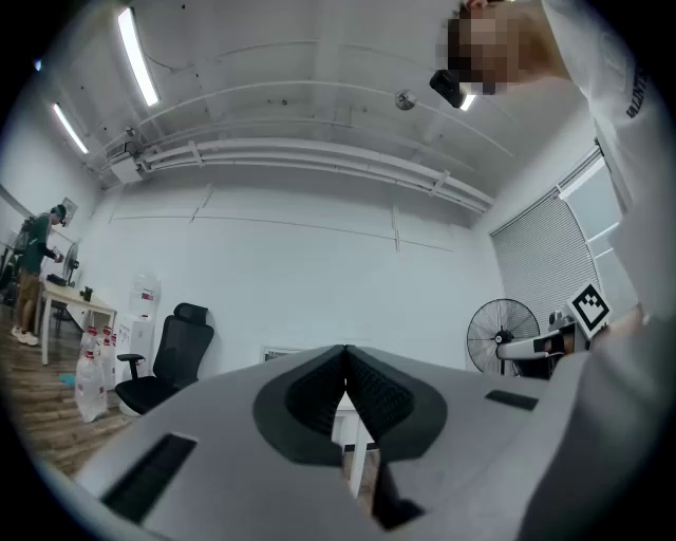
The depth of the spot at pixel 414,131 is 1.69 m.
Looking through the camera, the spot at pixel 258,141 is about 1.25 m away.
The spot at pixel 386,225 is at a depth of 1.79 m.
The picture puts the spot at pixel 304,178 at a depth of 1.92 m.
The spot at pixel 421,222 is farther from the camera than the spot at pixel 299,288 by 0.49 m.
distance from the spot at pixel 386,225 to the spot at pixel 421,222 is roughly 0.55 m
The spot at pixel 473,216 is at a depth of 1.96 m.
